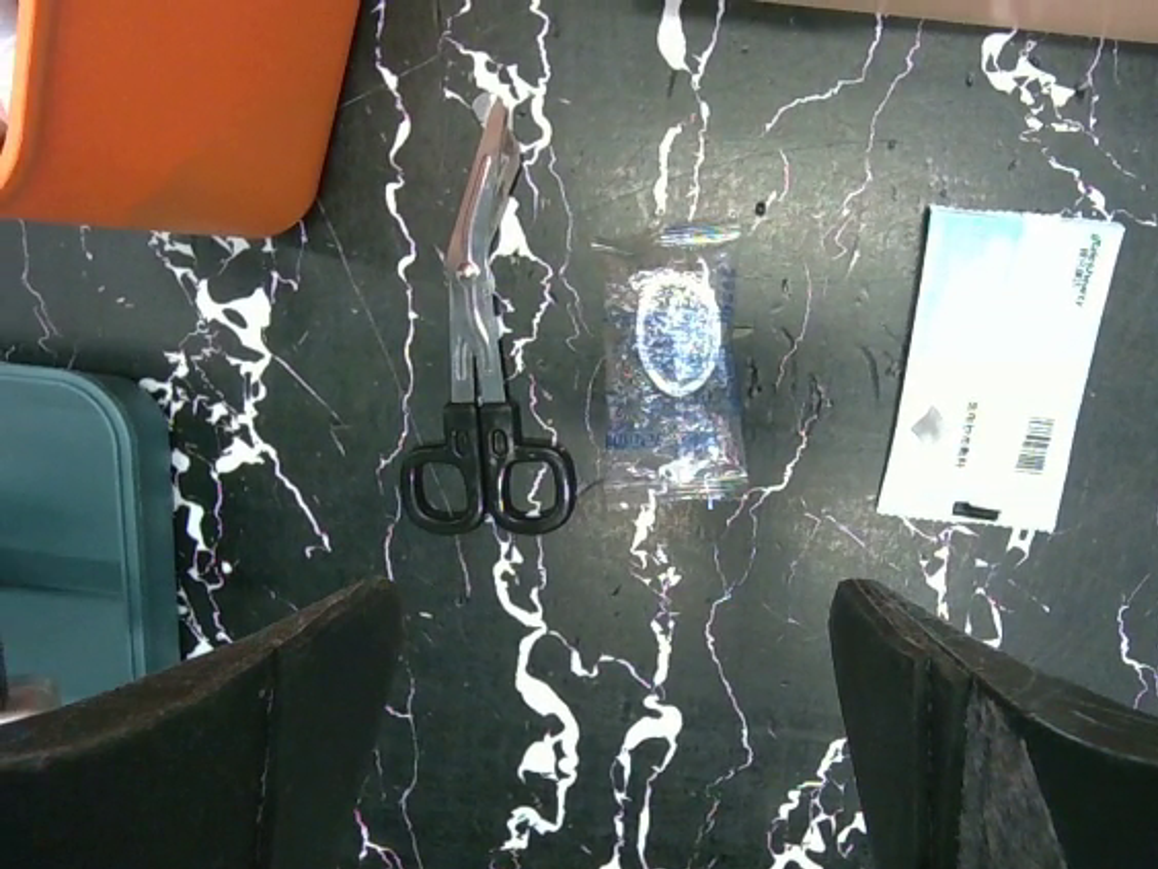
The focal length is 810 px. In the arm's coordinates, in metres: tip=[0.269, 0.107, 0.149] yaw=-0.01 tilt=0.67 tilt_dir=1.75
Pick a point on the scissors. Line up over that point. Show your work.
Scissors: pixel (485, 442)
Where the gripper would land: (678, 466)
Gap right in the image ≈ -0.068 m
Gap up in the image ≈ 0.006 m
Image right, in the arm's axes = (cos(yaw), sin(yaw)) = (cos(-0.01), sin(-0.01)) = (1.000, -0.010)
Image up, in the arm's axes = (-sin(yaw), cos(yaw)) = (0.010, 1.000)
Move = gap right × image right + gap up × image up = -0.068 × (1.000, -0.010) + 0.006 × (0.010, 1.000) = (-0.068, 0.007) m
New position = tip + move = (0.269, 0.107) + (-0.068, 0.007) = (0.201, 0.114) m
Distance to move = √((-0.068)² + 0.007²) = 0.068 m
Lined up before the move (within 0.02 m)? 0.068 ≥ 0.02, so no
